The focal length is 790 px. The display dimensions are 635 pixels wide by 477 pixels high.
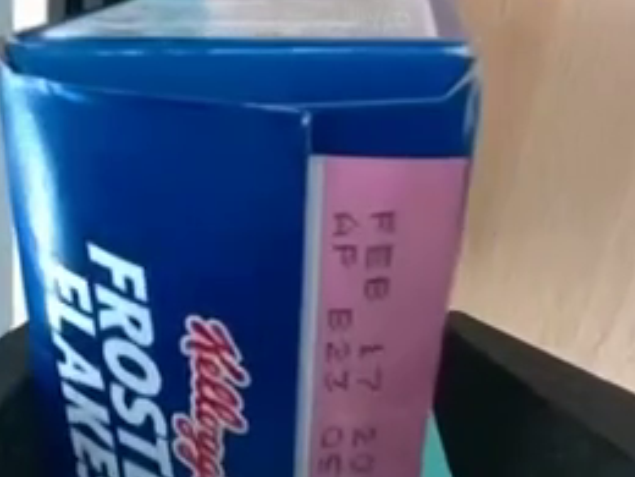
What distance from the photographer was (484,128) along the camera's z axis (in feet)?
0.597

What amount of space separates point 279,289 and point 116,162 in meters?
0.018

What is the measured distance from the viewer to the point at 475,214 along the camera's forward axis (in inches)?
7.48

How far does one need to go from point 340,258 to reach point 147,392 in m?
0.023

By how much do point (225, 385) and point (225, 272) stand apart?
12mm

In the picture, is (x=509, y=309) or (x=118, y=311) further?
(x=509, y=309)

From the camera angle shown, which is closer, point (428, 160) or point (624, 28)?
point (428, 160)

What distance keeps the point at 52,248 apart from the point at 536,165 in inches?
5.32

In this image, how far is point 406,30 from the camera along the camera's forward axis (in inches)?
2.75

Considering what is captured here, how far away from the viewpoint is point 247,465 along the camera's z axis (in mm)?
77

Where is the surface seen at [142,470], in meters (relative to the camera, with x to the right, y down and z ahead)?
(-0.018, 0.023, 0.078)

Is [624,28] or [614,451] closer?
[614,451]

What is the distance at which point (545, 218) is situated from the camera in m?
0.187

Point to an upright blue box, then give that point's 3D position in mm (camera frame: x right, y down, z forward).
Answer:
(225, 272), at (-8, 3, 68)

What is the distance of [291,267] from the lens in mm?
68

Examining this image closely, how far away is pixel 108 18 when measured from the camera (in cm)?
7.8

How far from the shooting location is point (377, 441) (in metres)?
0.077

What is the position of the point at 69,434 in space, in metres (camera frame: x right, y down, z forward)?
(-0.025, 0.020, 0.078)
